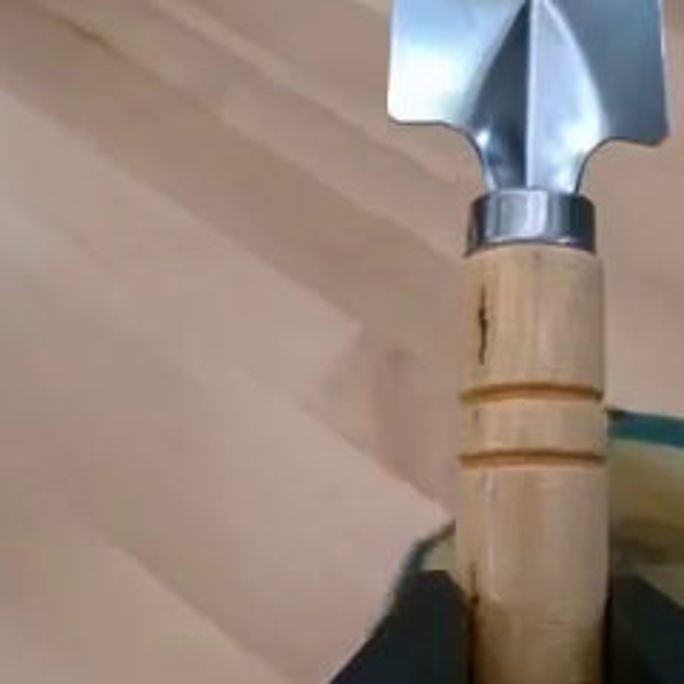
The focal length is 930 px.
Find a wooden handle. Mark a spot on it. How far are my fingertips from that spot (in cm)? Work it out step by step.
Where the fingertips would meet: pixel (541, 624), depth: about 10.9 cm
Wooden handle: pixel (534, 423), depth: about 9.9 cm
Ahead = object depth - fingertip depth = 9.9 - 10.9 = -1.0 cm
Right of the fingertips: about -0.2 cm
Down from the fingertips: about -2.3 cm
Straight-line distance = sqrt(ahead^2 + right^2 + down^2) = sqrt((-1.0)^2 + (-0.2)^2 + (-2.3)^2) = 2.5 cm
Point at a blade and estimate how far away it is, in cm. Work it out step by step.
Position in the image: (528, 29)
Opposite edges: (391, 72), (662, 72)
Size in the image = 662 - 391 = 271 px
True size: about 3.2 cm
Depth = focal length * true size / size in the image = 930 * 3.2 / 271 = 11.0 cm
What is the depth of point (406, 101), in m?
0.11
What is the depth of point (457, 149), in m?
0.44
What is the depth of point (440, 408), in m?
0.40
